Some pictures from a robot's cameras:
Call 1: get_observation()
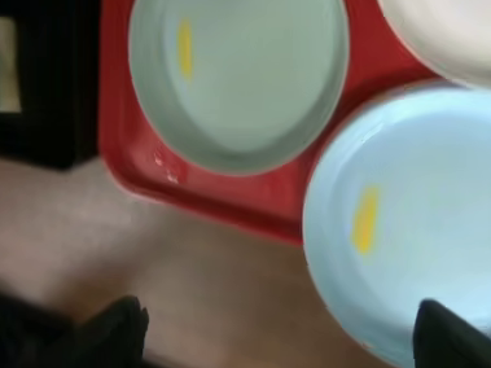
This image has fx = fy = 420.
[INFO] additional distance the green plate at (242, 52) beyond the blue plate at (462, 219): 56 millimetres
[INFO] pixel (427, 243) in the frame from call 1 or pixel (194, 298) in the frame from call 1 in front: pixel (427, 243) in the frame from call 1
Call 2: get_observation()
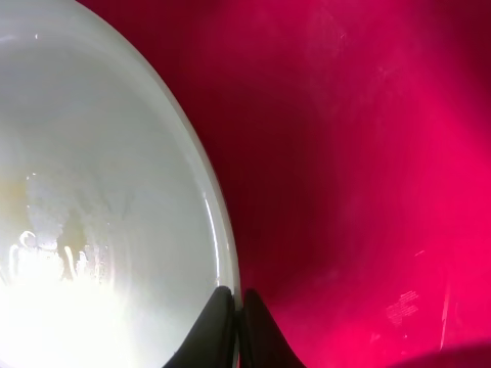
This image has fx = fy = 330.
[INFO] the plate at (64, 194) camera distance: 125 millimetres
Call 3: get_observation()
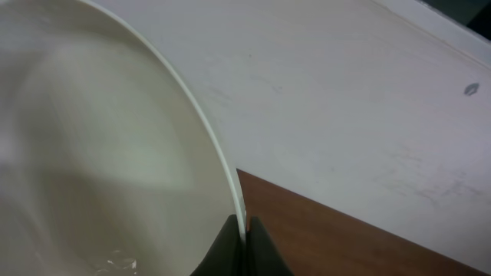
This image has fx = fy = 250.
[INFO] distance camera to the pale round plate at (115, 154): 145 millimetres
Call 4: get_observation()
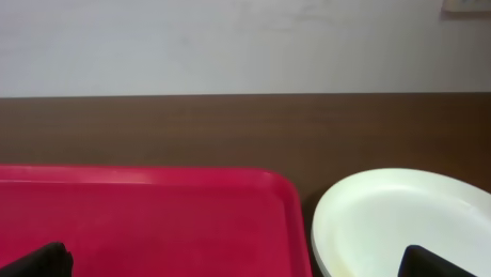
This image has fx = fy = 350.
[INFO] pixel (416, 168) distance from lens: 427 millimetres
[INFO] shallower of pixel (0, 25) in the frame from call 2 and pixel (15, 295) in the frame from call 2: pixel (0, 25) in the frame from call 2
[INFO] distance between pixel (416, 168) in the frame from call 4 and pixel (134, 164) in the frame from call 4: 347 millimetres
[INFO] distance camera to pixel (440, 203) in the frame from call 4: 348 millimetres
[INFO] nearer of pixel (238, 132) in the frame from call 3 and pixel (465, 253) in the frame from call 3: pixel (238, 132) in the frame from call 3
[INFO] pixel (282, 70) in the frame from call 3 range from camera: 391 millimetres
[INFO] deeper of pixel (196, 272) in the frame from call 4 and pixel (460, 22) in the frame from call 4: pixel (460, 22) in the frame from call 4
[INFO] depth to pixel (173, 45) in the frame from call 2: 106 millimetres
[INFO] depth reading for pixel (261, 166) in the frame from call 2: 103 millimetres
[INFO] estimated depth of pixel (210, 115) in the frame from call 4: 554 millimetres
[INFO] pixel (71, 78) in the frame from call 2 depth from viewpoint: 115 millimetres
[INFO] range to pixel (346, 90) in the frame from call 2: 93 millimetres
